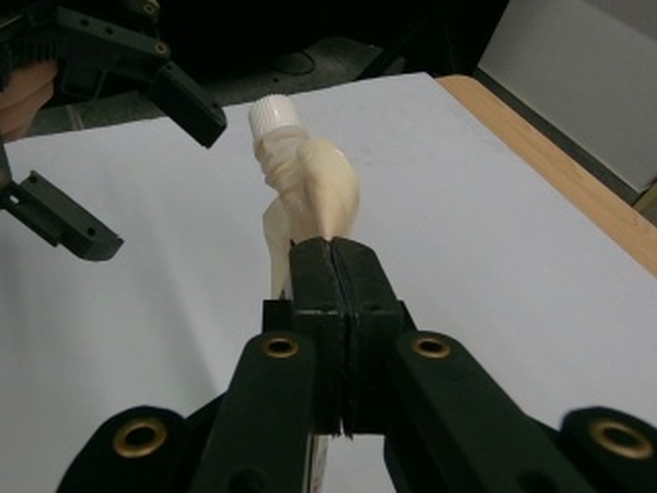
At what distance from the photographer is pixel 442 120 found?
1.662 ft

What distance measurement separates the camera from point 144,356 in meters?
0.28

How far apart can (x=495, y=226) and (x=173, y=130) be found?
319mm

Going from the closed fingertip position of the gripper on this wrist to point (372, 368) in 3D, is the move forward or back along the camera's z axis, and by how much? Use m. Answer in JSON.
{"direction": "back", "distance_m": 0.036}

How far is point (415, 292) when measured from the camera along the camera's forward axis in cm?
35.3

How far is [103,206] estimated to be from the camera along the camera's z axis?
14.11 inches

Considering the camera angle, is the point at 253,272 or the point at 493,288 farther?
the point at 493,288

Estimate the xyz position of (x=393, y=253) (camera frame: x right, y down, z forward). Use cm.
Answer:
(5.2, 0.6, 37.4)

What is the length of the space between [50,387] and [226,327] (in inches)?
4.54

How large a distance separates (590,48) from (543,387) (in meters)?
1.38

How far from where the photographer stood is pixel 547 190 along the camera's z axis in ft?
1.49

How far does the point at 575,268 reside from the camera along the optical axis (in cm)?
39.4

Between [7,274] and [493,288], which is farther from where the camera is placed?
[493,288]

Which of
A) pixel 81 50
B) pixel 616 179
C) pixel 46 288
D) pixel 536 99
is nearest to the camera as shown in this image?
pixel 81 50

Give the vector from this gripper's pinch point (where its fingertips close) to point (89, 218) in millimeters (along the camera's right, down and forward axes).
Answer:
(-91, -17, 51)

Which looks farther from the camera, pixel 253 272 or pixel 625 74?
pixel 625 74

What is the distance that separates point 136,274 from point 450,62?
53.81 inches

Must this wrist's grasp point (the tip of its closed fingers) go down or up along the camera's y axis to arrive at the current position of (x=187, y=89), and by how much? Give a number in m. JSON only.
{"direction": "up", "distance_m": 0.082}

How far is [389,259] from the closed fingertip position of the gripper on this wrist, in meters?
0.26

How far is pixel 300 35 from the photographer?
1.60m

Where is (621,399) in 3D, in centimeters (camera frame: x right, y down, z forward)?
(19.9, 10.5, 32.2)

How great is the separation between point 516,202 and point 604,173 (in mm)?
1223

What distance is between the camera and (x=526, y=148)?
1.716 feet

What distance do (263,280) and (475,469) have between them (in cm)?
29.6

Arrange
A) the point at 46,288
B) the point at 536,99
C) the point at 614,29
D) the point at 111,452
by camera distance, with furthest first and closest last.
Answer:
the point at 536,99, the point at 614,29, the point at 46,288, the point at 111,452

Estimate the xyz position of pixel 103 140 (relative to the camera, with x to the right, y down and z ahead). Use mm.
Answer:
(-215, -101, 408)

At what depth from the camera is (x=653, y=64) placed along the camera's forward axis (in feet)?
4.08
